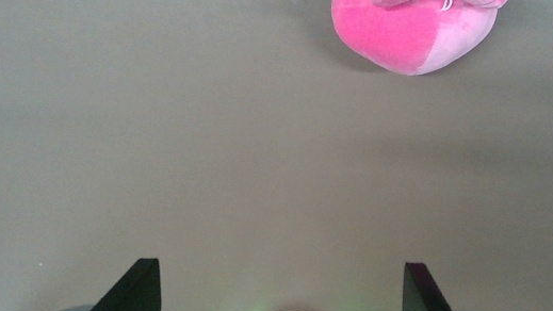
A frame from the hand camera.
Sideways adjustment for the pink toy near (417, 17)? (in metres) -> right by 0.116 m
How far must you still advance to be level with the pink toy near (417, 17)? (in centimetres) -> 25.2 cm
